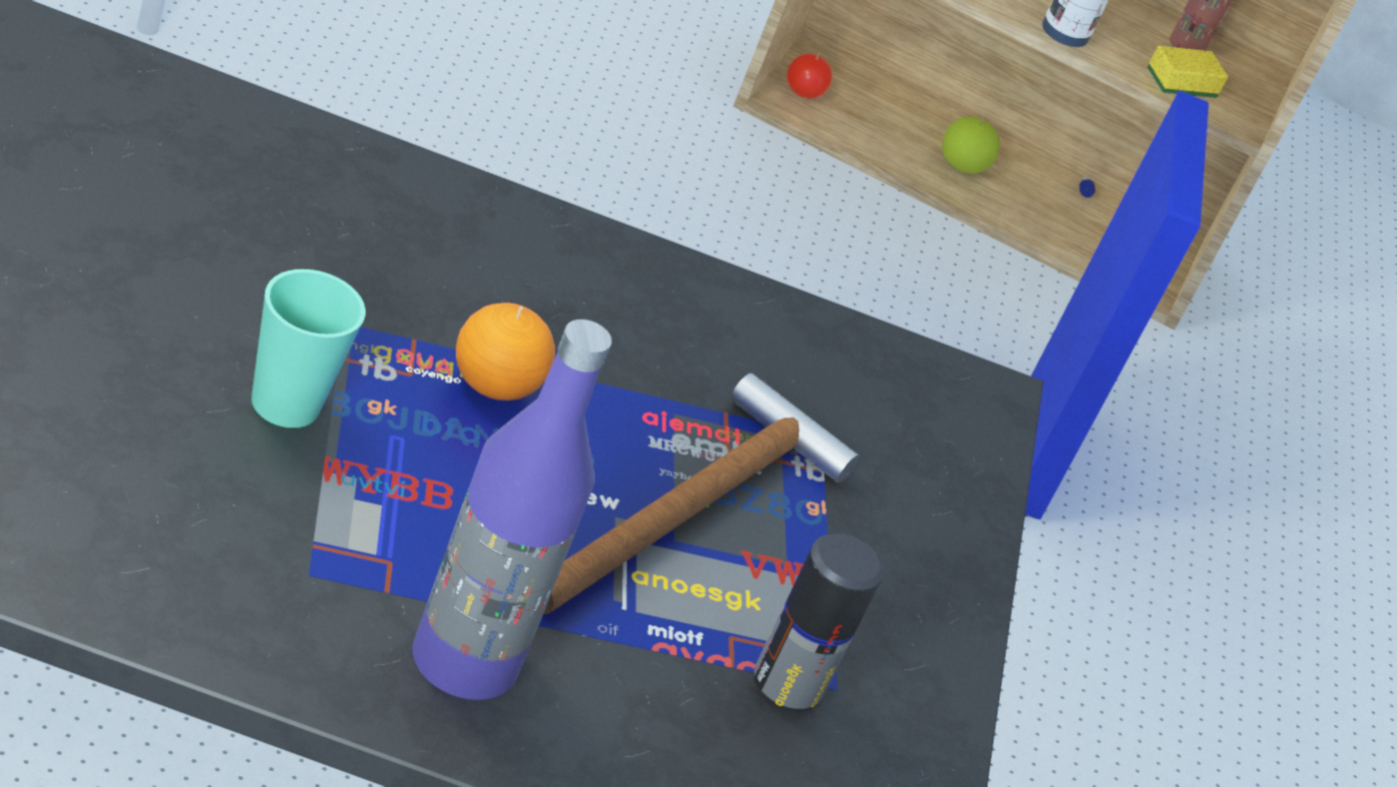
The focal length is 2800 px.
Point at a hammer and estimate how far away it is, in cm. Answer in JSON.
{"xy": [709, 484], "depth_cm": 211.0}
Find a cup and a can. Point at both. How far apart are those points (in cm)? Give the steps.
Cup: at (302, 344), depth ≈ 198.6 cm
Can: at (817, 621), depth ≈ 193.4 cm
Gap in the image plane ≈ 41.0 cm
Depth gap = 198.6 − 193.4 = 5.2 cm
Straight-line distance = √(gap in the image plane² + depth gap²) = √(41.0² + 5.2²) = 41.3 cm
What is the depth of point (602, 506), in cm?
209.2
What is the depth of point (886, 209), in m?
3.858
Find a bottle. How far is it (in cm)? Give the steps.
Location: (514, 530)
Edges: (469, 487), (576, 529)
Size in the image = √((576 − 469)² + (529 − 487)²) = 115 px
Actual size ≈ 7.4 cm
Depth = focal length × actual size ÷ size in the image = 2800 × 7.4 ÷ 115 = 180.2 cm
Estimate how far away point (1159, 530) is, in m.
3.516
